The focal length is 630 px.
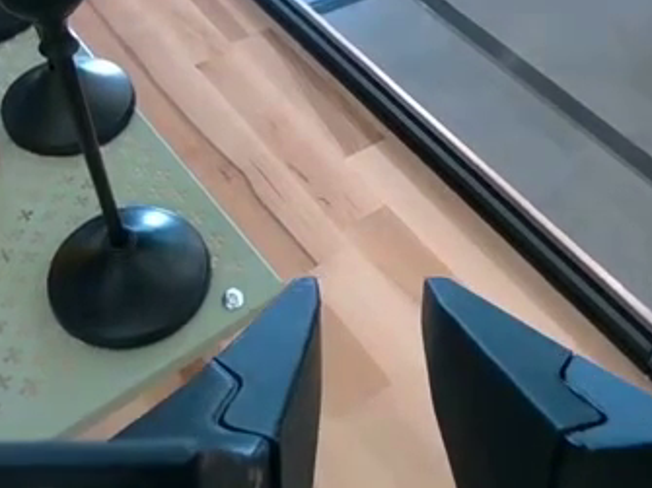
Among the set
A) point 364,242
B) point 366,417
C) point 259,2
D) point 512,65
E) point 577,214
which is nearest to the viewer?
point 366,417

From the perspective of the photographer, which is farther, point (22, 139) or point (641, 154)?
point (641, 154)

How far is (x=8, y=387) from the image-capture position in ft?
0.81

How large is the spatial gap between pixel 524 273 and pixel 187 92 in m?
0.31

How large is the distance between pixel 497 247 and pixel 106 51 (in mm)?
382

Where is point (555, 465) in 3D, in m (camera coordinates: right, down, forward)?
(0.022, 0.022, 0.063)

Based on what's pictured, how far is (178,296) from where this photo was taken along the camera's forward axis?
0.26m

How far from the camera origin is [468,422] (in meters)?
0.09

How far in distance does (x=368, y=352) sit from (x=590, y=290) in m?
0.16

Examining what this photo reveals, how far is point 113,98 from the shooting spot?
32.4 centimetres

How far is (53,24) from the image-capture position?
0.16 meters

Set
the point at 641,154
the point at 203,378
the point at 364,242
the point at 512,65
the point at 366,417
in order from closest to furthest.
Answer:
the point at 203,378 → the point at 366,417 → the point at 364,242 → the point at 641,154 → the point at 512,65

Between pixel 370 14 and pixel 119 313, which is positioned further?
pixel 370 14

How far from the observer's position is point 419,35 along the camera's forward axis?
6.380 ft

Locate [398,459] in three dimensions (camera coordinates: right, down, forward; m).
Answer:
(0.042, 0.126, 0.378)

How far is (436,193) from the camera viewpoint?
1.616 feet

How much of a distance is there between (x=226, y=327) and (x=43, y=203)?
110 millimetres

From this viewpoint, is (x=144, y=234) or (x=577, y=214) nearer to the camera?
(x=144, y=234)

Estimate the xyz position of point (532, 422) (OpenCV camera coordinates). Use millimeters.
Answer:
(21, 19, 67)

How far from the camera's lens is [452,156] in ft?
1.64

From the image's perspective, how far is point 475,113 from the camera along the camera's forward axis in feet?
5.80

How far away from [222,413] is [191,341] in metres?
0.21

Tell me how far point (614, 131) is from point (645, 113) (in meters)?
0.14
